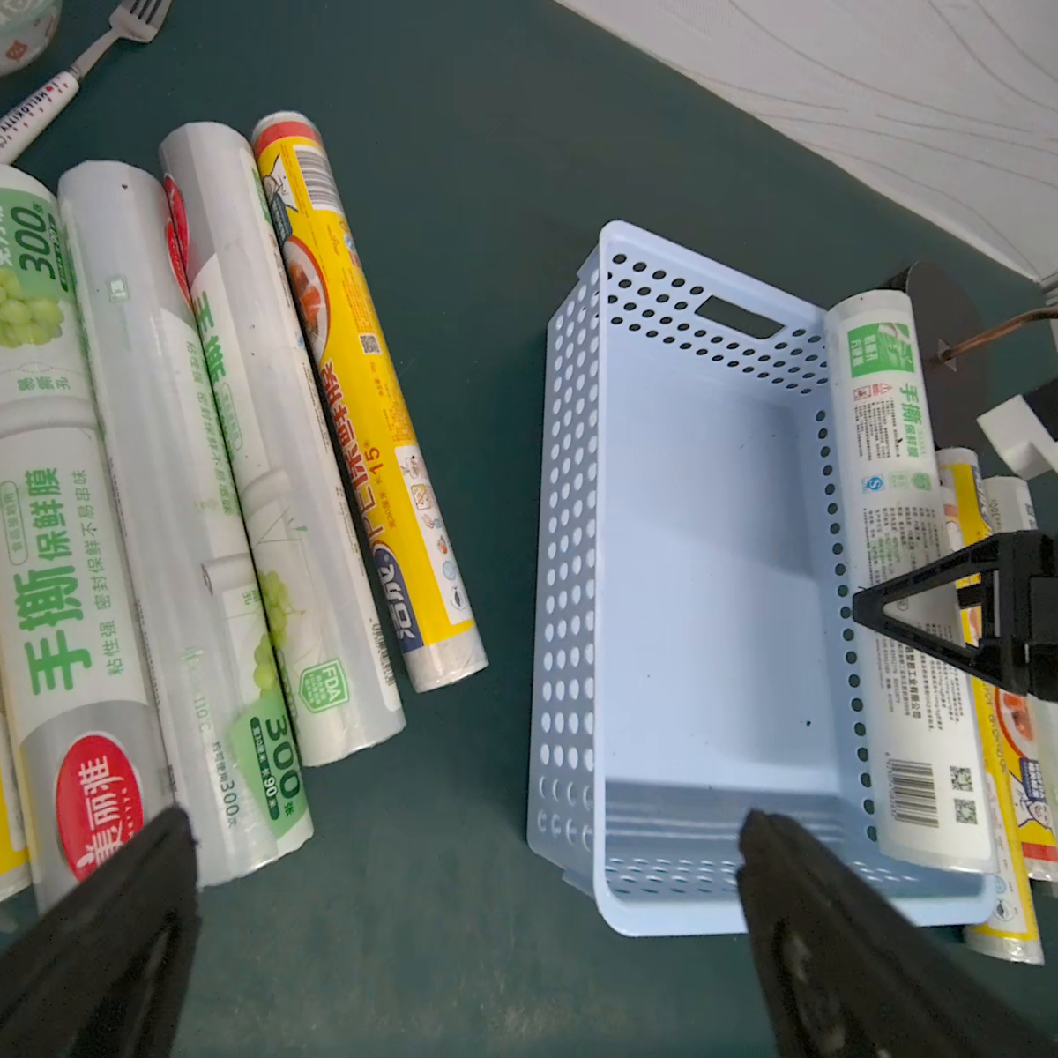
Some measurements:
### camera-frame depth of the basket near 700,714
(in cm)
37.0 centimeters

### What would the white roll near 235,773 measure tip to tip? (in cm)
29.5 centimeters

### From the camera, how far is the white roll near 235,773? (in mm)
226 millimeters

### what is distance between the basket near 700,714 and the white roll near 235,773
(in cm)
27.3 centimeters

